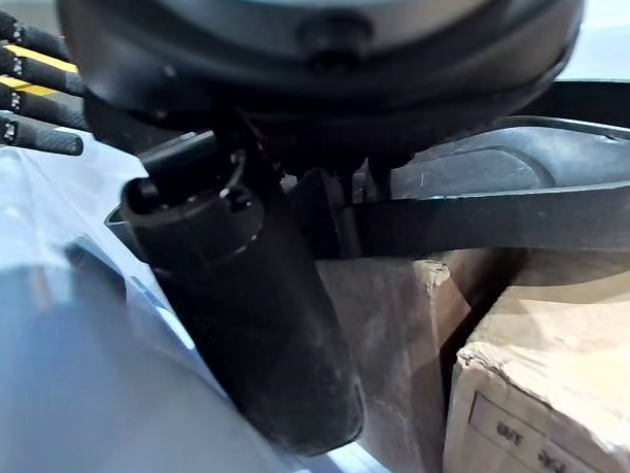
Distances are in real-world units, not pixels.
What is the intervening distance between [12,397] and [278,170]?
7.4cm

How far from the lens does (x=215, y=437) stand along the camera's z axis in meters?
0.063

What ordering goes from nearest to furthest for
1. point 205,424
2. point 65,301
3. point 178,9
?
point 178,9, point 205,424, point 65,301

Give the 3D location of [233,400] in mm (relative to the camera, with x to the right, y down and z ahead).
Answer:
(-16, 32, 60)

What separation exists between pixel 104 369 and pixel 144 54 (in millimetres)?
67

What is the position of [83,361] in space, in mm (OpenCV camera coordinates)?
(-54, 29, 72)

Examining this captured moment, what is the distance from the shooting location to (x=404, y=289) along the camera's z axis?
9.3cm

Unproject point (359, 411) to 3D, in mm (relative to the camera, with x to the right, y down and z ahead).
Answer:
(10, 38, 67)

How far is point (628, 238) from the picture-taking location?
7.3 cm

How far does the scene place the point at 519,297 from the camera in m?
0.104

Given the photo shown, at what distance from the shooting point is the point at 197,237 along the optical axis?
45 mm

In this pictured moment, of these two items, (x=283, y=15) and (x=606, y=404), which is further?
(x=606, y=404)

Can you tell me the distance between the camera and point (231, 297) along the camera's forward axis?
0.050 m

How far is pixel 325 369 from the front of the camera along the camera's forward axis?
5.7cm

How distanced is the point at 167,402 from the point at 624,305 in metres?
0.130

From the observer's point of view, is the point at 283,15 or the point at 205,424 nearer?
the point at 283,15

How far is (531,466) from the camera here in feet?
0.294

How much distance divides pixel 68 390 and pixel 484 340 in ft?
0.361

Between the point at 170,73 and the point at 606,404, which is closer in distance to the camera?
the point at 170,73

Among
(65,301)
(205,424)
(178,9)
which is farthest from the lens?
(65,301)

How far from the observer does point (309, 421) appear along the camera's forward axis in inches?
2.42

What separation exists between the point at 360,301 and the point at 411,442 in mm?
60

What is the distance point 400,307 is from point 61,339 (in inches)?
3.64
